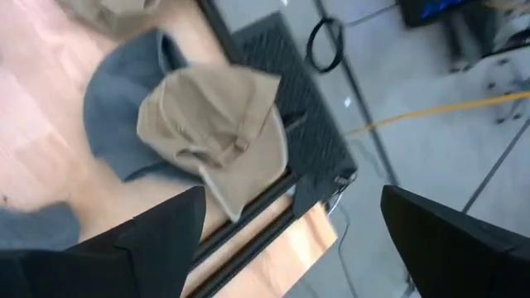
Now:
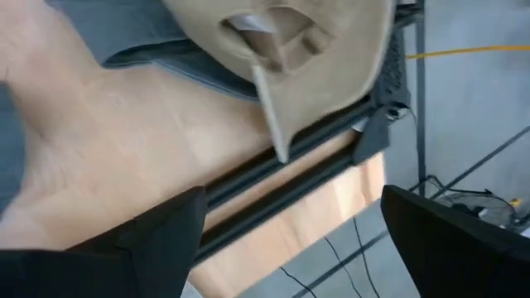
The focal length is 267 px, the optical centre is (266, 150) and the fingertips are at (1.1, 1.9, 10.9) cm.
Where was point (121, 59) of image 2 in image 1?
[131, 177]
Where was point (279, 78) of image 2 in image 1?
[221, 170]
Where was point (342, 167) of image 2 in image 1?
[288, 220]
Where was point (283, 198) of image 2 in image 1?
[247, 251]
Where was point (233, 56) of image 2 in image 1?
[187, 166]
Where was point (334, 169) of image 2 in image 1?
[283, 223]
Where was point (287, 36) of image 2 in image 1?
[224, 146]
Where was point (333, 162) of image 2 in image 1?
[280, 219]
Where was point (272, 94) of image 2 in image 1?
[215, 182]
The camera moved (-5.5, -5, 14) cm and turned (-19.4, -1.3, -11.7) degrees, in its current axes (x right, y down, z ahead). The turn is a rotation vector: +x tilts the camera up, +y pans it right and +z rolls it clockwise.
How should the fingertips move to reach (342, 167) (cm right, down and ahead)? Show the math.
Same point in image 1: (288, 220)
Lens distortion: small
Without the rotation = (288, 220) rotated by (19.4, 1.3, 11.7) degrees = (288, 132)
Disparity in x = 288 - 342 = -54 px
Pixels from centre = 288 - 266 = 22 px
Depth = (focal length × move right - pixels from centre × move ahead) / disparity = (267 × (-5.5) - 22 × 14) / (-54) = (-1468.5 - 308) / (-54) = -1776.5 / (-54) = 32.9 cm
Right of the camera = (x - centre x) × depth / focal length = (342 - 266) × 32.9 / 267 = 9.4 cm
Down from the camera = (y - centre y) × depth / focal length = (167 - 150) × 32.9 / 267 = 2.1 cm
Offset = (right, down, depth) - fingertips = (9.4, 2.1, 32.9) - (1.1, 1.9, 10.9) = (8.3, 0.2, 22.0) cm
Would the fingertips close on that exact spot? no
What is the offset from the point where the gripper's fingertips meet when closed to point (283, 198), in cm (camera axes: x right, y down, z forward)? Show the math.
Same point in image 1: (247, 251)
Lens distortion: small
Without the rotation = (247, 251) rotated by (19.4, 1.3, 11.7) degrees = (244, 152)
Disparity in y = 152 - 198 = -46 px
Pixels from centre = 152 - 150 = 2 px
Depth = (focal length × move down - pixels from centre × move ahead) / disparity = (267 × (-5) - 2 × 14) / (-46) = (-1335 - 28) / (-46) = -1363 / (-46) = 29.6 cm
Right of the camera = (x - centre x) × depth / focal length = (283 - 266) × 29.6 / 267 = 1.9 cm
Down from the camera = (y - centre y) × depth / focal length = (198 - 150) × 29.6 / 267 = 5.3 cm
Offset = (right, down, depth) - fingertips = (1.9, 5.3, 29.6) - (1.1, 1.9, 10.9) = (0.8, 3.4, 18.7) cm
Would the fingertips close on that exact spot? no
